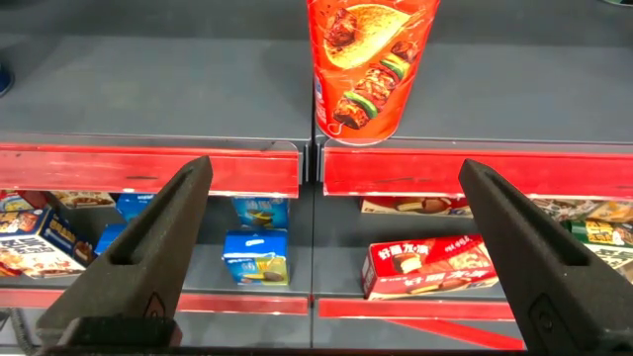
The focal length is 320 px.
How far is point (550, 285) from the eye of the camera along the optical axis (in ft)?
0.251

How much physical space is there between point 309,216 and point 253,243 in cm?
18.3

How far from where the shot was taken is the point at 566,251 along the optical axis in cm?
8.2

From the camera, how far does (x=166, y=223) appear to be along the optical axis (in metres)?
0.088

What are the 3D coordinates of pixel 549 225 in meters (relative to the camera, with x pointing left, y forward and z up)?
(-0.064, 0.087, -0.013)

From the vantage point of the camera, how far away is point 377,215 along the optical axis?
652mm

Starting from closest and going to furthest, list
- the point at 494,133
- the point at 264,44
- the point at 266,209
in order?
1. the point at 494,133
2. the point at 264,44
3. the point at 266,209

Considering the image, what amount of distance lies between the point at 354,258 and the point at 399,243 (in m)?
0.122

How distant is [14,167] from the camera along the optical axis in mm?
253

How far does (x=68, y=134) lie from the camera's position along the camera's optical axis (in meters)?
0.251

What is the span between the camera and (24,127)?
0.256 meters

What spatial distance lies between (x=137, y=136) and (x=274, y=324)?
1.771 feet

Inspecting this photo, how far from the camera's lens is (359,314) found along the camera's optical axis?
22.43 inches

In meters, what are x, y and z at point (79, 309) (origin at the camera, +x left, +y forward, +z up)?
(0.048, 0.065, -0.027)

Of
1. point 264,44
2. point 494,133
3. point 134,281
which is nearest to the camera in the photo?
point 134,281

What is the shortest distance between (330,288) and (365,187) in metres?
0.367

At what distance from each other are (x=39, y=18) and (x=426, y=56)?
1.371 feet

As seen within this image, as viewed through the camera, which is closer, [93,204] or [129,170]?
[129,170]

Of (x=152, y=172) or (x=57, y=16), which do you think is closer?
(x=152, y=172)

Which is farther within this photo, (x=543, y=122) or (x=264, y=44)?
(x=264, y=44)

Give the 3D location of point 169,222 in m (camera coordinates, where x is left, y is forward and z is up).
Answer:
(0.040, 0.088, -0.013)

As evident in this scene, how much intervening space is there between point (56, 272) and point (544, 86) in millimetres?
759

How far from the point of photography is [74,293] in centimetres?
6.8
